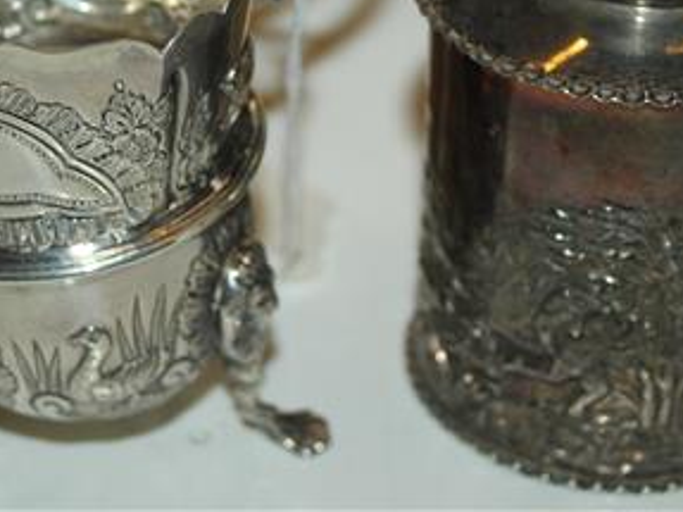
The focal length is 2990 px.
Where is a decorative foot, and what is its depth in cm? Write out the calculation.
Position in the image: (253, 348)
Endpoints: (229, 253), (298, 456)
Size in pixels = √((298 − 229)² + (456 − 253)²) = 214 px
True size ≈ 3.3 cm
Distance = focal length × true size / size in pixels = 2990 × 3.3 / 214 = 46.1 cm
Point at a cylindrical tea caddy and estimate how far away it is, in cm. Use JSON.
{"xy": [627, 146], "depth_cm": 42.6}
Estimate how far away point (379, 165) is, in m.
0.54
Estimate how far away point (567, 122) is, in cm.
42.7
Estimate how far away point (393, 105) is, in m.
0.55
